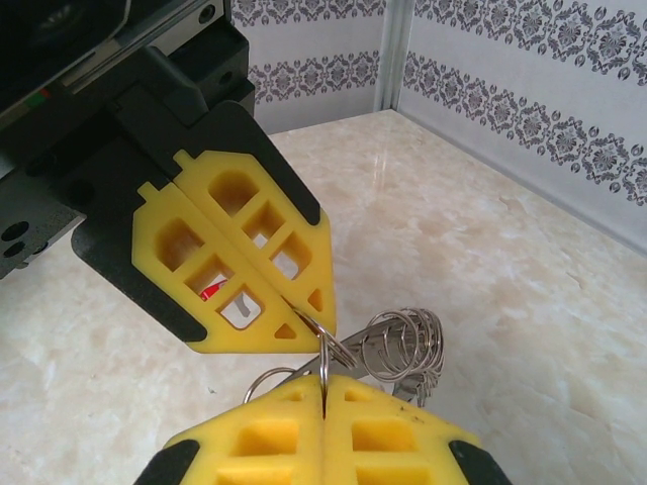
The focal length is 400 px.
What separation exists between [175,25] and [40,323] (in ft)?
1.310

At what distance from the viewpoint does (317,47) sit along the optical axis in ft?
2.429

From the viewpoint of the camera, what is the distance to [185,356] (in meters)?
0.367

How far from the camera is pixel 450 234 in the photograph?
1.697 feet

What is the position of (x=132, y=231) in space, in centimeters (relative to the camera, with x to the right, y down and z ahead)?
(-4.4, -0.3, 9.1)

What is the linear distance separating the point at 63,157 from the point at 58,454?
1.014 ft

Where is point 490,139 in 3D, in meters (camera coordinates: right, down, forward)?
(0.292, -0.187, 0.691)

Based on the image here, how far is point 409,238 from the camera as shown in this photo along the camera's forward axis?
508 mm

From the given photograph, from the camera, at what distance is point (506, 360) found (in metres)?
0.375

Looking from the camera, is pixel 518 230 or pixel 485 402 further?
pixel 518 230

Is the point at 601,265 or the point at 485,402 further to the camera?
the point at 601,265

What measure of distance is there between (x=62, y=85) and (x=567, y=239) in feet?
1.876

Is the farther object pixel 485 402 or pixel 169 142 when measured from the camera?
pixel 485 402

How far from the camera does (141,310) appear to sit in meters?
0.405

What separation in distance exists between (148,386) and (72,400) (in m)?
0.061

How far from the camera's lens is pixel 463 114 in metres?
0.726

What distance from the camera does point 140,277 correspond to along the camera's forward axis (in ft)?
0.304

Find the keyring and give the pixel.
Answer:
[404, 344]
